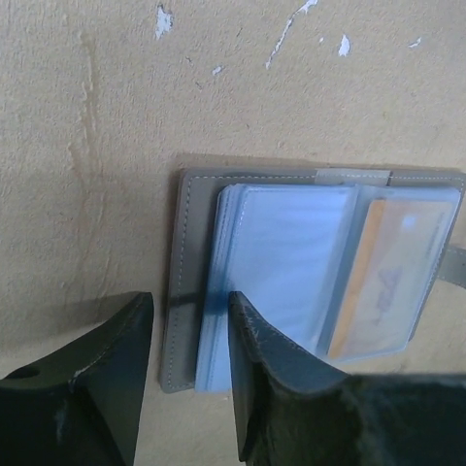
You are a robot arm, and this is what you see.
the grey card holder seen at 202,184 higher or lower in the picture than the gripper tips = higher
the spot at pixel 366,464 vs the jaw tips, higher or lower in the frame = lower
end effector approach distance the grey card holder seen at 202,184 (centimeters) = 2.8
